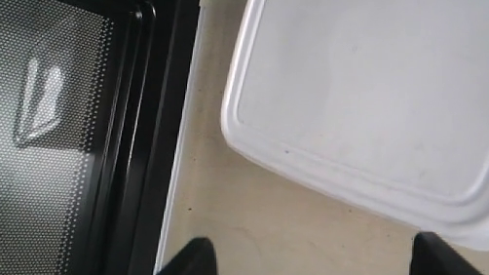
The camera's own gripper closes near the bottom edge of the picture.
Question: How much lateral travel brings the tool tip in line with the container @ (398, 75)? No need to be exact. Write numbers in words.
Answer: Right: four centimetres

Question: Is the container beyond where the jaws end up after a 7 centimetres advance along their pointing direction?
Answer: Yes

